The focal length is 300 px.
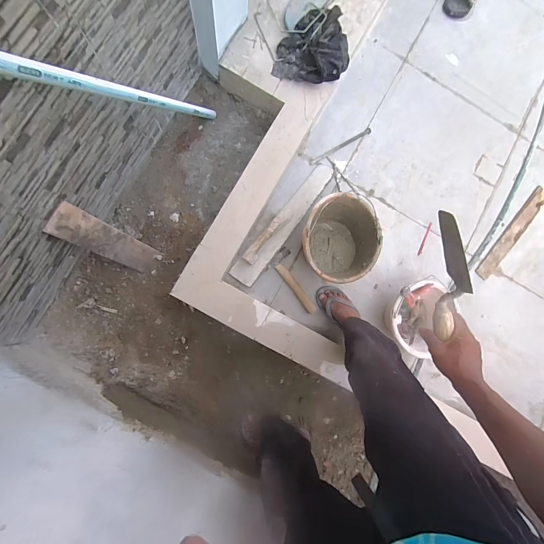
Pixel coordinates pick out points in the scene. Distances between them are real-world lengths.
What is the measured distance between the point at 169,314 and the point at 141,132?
2.090 ft

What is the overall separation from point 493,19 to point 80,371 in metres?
2.183

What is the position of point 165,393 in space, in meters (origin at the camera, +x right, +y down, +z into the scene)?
(-0.376, 0.432, 1.070)

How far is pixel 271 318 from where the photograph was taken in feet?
3.313

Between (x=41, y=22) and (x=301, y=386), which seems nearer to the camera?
(x=41, y=22)

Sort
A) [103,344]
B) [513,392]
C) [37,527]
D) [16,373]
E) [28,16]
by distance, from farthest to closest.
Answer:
[513,392]
[103,344]
[16,373]
[28,16]
[37,527]

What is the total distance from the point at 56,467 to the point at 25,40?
0.813m

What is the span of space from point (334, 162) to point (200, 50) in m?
0.613

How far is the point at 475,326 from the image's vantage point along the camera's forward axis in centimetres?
119.0

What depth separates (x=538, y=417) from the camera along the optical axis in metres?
1.174

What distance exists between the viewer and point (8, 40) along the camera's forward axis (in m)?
0.541

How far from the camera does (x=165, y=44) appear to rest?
35.67 inches

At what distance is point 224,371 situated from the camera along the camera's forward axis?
43.71 inches

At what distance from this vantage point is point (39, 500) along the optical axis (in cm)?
52.8

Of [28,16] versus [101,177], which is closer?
[28,16]

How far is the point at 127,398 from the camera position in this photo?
1008 mm

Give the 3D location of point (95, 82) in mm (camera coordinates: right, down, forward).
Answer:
(-376, -404, 657)

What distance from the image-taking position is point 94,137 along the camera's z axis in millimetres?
839

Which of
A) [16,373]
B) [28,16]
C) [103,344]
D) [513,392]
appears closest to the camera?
[28,16]

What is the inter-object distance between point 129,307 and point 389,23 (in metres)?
1.555

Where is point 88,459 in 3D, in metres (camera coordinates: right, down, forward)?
(-0.410, 0.419, 0.675)

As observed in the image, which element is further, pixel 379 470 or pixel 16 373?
pixel 16 373

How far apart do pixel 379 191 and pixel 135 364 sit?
1.128 metres
